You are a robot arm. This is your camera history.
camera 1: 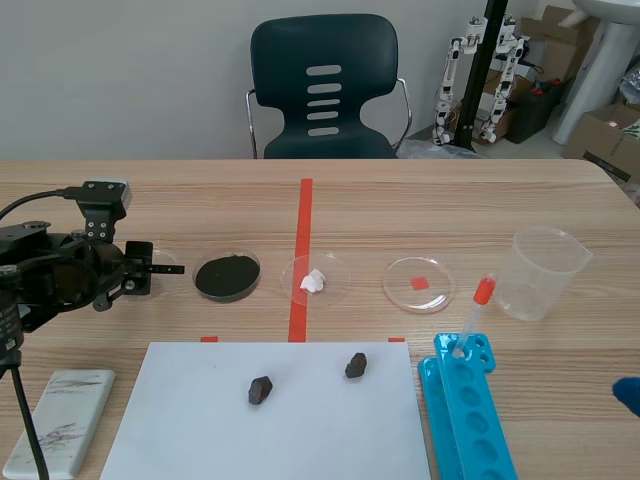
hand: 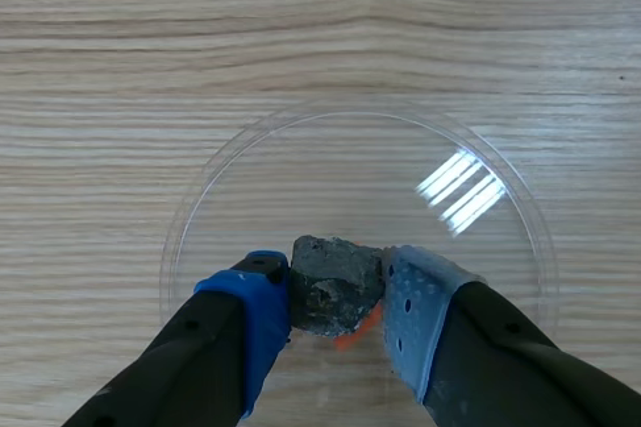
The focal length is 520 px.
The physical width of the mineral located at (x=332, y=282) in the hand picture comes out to 2.5 cm.
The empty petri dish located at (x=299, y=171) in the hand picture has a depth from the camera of 13.8 cm.
